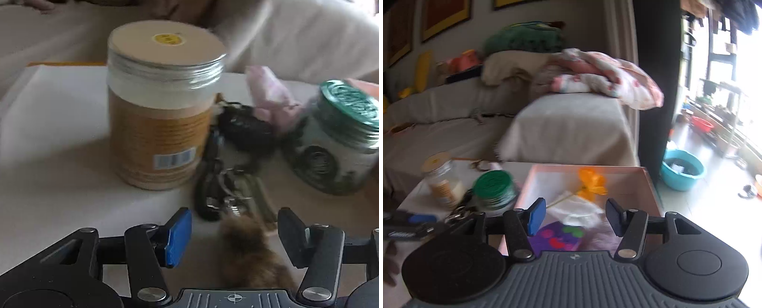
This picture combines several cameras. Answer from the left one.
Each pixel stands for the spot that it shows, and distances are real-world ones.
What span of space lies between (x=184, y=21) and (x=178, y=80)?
0.487m

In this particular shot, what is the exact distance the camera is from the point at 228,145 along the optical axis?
24.7 centimetres

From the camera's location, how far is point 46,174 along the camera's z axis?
0.657ft

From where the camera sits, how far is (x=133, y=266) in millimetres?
75

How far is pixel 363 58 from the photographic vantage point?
1.094ft

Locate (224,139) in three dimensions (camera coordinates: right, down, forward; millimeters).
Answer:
(31, -13, 247)

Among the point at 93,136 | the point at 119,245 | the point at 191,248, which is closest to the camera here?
the point at 119,245

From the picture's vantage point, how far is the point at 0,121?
0.231 m

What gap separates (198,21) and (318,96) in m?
0.446

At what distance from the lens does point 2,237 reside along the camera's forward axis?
0.156 m

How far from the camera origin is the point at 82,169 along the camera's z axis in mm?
210

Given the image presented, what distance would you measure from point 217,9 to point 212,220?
45.7 centimetres

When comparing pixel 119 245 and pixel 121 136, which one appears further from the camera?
pixel 121 136

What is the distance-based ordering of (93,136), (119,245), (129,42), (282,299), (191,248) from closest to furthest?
(282,299), (119,245), (129,42), (191,248), (93,136)

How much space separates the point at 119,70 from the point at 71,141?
0.104 meters

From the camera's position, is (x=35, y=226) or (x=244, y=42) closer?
(x=35, y=226)

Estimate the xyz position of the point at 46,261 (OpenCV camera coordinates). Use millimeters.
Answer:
(-47, 34, 76)

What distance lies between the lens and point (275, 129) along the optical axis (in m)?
0.249

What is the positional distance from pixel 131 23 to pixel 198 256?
16.2 centimetres

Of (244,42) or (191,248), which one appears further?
(244,42)

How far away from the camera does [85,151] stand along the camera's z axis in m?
0.224

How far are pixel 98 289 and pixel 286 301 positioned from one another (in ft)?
0.154

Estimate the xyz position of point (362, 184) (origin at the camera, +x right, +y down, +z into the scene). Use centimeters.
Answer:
(14.3, 2.7, 20.1)
